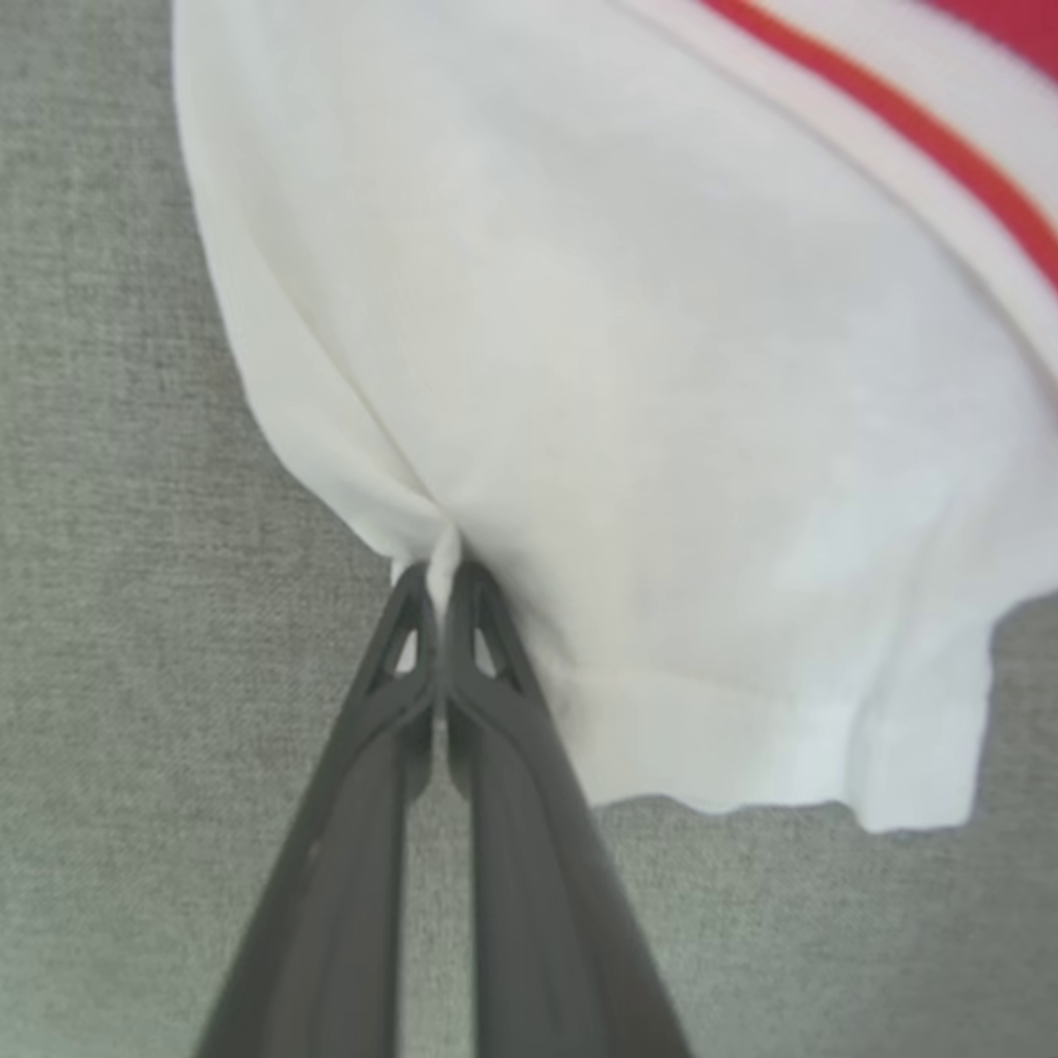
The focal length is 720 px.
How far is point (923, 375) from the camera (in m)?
0.08
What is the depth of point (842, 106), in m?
0.07
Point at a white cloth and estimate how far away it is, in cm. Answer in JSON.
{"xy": [622, 354], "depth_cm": 8.4}
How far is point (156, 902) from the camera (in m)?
0.11
